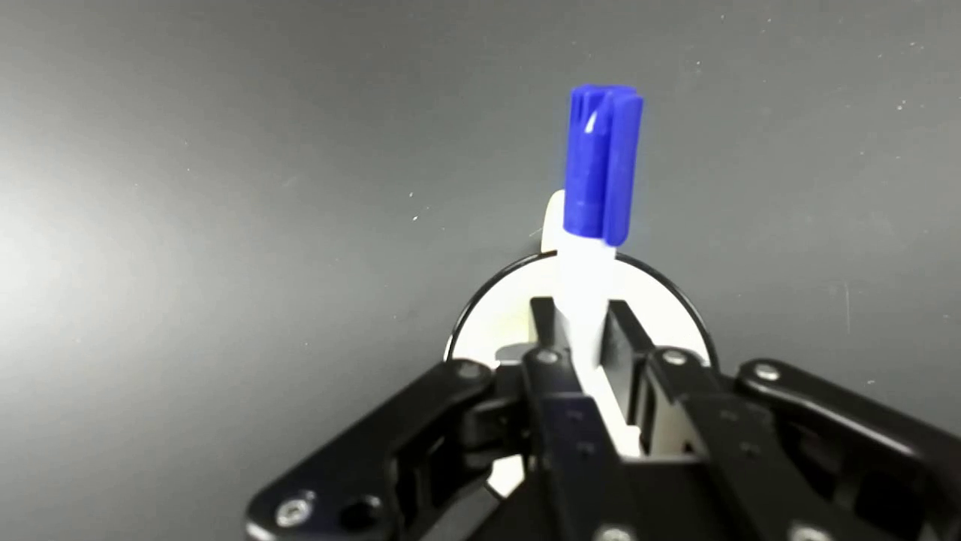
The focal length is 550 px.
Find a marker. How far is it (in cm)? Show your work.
Pixel: (605, 106)
Edge pixels: (563, 226), (627, 232)
Apparent span = √((627 - 563)² + (232 - 226)²) = 64 px
Physical span ≈ 1.7 cm
Depth = focal length · physical span / apparent span = 550 · 1.7 / 64 = 14.6 cm
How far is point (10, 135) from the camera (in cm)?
29.7
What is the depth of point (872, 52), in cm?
30.1
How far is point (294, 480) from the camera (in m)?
0.088
